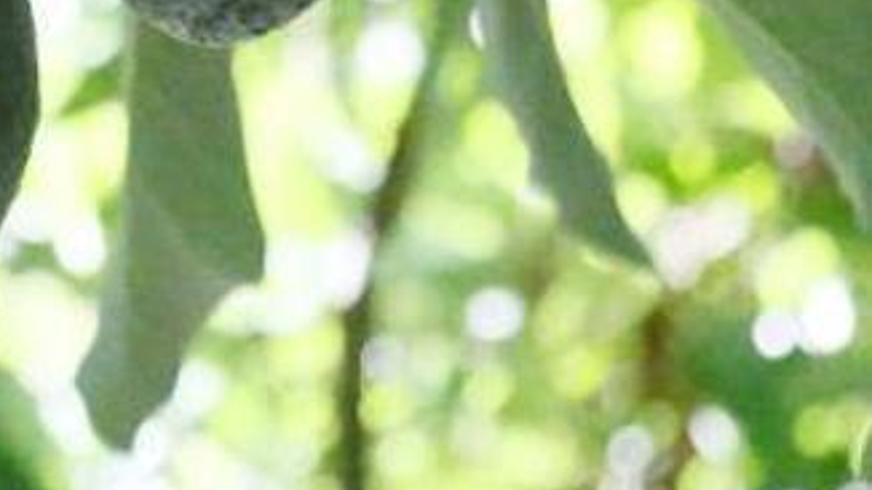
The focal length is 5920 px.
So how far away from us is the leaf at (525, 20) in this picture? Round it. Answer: 114 cm
